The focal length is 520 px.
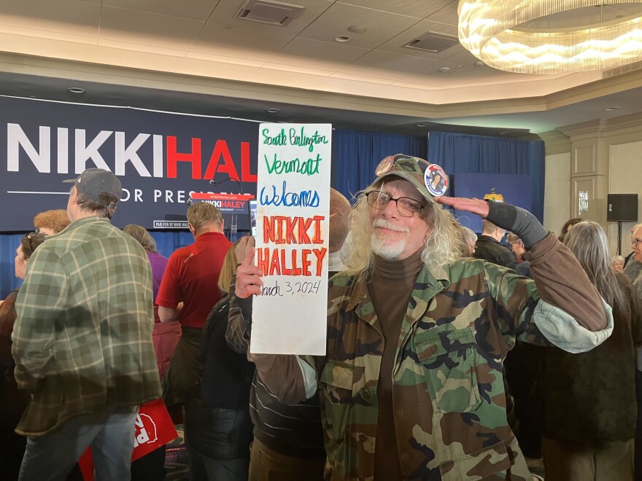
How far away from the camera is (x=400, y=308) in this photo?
4.30 ft

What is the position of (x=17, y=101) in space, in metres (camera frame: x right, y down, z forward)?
(-2.94, -1.34, 5.01)

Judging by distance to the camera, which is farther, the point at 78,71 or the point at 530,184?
the point at 530,184

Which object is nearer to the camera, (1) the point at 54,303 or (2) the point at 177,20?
(1) the point at 54,303

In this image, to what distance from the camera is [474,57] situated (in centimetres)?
542

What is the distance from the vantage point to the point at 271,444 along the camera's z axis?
5.34 ft

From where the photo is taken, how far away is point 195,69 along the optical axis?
5.36 m

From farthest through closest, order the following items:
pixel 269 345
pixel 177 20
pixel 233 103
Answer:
pixel 233 103
pixel 177 20
pixel 269 345

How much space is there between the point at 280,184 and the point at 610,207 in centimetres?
649

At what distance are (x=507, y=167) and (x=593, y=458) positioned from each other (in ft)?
19.9

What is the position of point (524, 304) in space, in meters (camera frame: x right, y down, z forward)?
(0.48, 0.15, 1.22)

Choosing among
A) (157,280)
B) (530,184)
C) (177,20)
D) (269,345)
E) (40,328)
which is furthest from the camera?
(530,184)

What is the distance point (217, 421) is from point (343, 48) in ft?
13.9

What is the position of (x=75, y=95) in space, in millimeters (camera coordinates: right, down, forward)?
(-2577, -1528, 5438)

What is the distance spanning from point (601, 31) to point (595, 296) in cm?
291

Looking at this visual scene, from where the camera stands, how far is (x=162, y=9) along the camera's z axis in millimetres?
4219

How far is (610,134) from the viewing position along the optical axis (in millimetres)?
6887

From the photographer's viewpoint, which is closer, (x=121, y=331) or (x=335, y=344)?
(x=335, y=344)

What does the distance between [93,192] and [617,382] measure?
2139mm

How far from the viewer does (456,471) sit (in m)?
1.17

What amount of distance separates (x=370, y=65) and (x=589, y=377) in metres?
4.47

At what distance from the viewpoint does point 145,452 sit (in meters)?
2.13

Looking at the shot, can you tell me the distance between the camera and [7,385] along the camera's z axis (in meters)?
2.12
